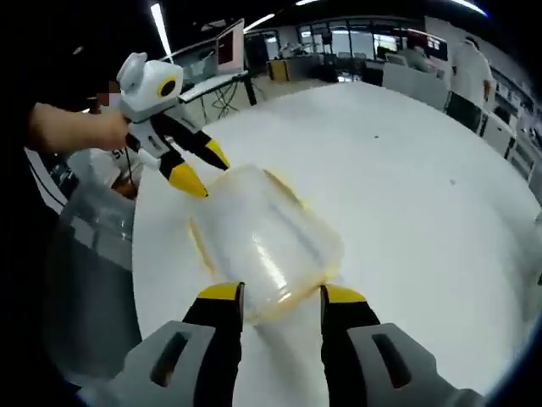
what is distance between the spot at <224, 128> and the spot at <389, 144>
I need it in inches.
19.1
Compared with the spot at <177, 101>, is the spot at <389, 87> closer to the camera? (yes/no)
no
Nearer to camera: the spot at <389, 144>, or the spot at <224, 128>?
spot at <389, 144>
Along the viewing direction, how far away is the spot at <150, 190> in inches?
15.1
Pick the nearer of the spot at <150, 100> and the spot at <356, 98>.
spot at <150, 100>
Please determine how far apart the spot at <389, 87> and the spot at <356, 98> are. I need it in inches.
24.9
